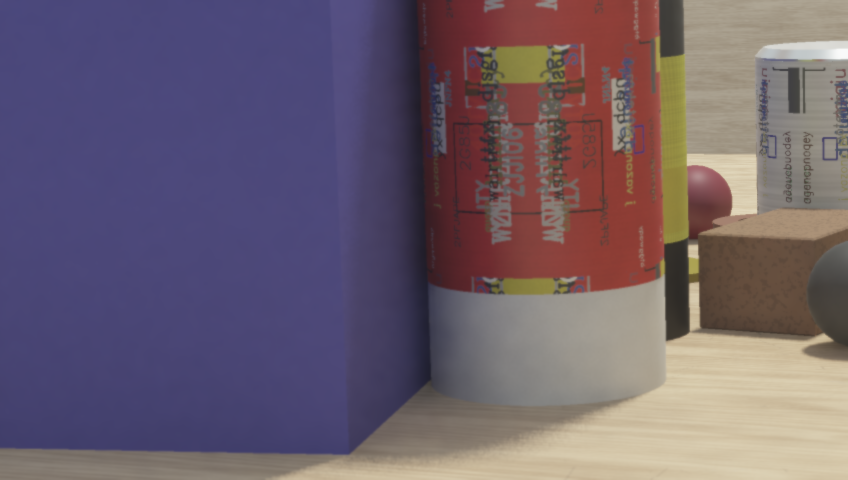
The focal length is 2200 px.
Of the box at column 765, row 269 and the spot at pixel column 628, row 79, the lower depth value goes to the spot at pixel column 628, row 79.
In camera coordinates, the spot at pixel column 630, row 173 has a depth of 78 centimetres.
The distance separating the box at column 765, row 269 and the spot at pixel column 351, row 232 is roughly 24 centimetres.
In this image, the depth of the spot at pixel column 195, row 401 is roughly 73 centimetres.
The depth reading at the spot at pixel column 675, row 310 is 90 centimetres.
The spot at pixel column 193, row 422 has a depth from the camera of 73 centimetres.
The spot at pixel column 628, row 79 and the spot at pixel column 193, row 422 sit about 20 centimetres from each other.
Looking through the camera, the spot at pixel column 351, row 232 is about 72 centimetres away.
